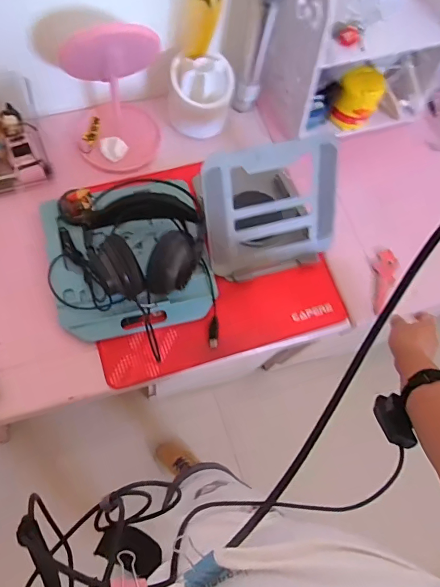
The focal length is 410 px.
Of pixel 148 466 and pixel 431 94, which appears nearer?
pixel 431 94

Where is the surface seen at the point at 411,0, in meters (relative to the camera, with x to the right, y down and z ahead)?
(0.371, -0.575, 0.851)

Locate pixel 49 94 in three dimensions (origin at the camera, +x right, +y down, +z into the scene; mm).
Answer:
(-342, -396, 781)

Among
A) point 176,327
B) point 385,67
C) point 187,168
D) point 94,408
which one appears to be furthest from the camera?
point 94,408

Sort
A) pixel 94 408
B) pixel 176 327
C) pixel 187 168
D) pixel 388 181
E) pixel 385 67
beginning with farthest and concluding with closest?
pixel 94 408 → pixel 388 181 → pixel 385 67 → pixel 187 168 → pixel 176 327

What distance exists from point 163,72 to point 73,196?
32.2cm

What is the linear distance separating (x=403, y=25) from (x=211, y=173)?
22.54 inches

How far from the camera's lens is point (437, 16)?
0.837 metres

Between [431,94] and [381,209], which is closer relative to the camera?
[431,94]

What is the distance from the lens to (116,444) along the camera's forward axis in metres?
1.344

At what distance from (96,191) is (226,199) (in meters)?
0.236

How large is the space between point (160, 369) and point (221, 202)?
295 mm

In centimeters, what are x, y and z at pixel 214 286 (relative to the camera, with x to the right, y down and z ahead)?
(-1.3, -1.2, 71.4)

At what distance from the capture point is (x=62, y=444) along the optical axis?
4.330 ft

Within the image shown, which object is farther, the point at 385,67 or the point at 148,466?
the point at 148,466

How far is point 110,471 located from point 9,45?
1237 mm

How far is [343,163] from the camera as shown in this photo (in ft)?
3.680

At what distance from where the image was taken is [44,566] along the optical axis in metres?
0.281

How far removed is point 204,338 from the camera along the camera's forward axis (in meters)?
0.693

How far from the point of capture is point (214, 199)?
2.194ft

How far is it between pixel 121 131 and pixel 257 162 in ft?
1.030

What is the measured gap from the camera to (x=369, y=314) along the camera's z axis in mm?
788

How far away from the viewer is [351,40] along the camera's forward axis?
747 mm
